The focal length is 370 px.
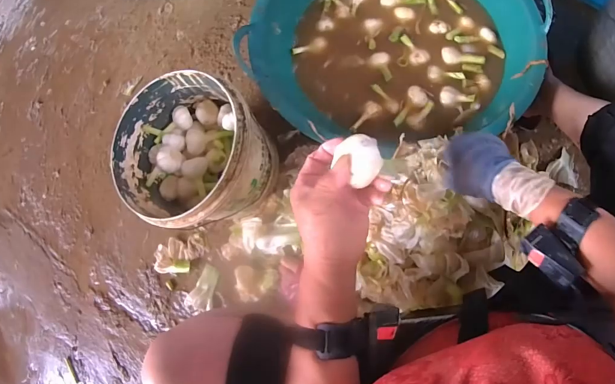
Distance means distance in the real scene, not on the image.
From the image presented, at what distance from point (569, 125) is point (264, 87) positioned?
50.7 centimetres

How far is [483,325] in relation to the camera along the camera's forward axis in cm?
34.0

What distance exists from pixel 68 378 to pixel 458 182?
1117 mm

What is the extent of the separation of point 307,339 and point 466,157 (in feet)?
0.880

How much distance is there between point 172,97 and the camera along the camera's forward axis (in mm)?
634

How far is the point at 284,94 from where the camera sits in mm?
626

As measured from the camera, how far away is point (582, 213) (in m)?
0.286

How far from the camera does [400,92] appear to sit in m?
0.643

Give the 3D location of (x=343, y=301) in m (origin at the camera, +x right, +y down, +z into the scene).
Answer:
(0.034, 0.103, 0.335)

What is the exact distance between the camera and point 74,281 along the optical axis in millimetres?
843

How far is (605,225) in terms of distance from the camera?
0.267 meters

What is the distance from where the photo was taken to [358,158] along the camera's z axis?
326mm

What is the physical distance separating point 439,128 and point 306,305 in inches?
16.53

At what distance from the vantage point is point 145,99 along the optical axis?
597mm

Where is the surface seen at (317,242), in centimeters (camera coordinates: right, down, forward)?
(0.9, 4.5, 32.8)

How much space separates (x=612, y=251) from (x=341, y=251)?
266 millimetres

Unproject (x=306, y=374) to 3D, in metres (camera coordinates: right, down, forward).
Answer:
(-0.004, 0.171, 0.316)
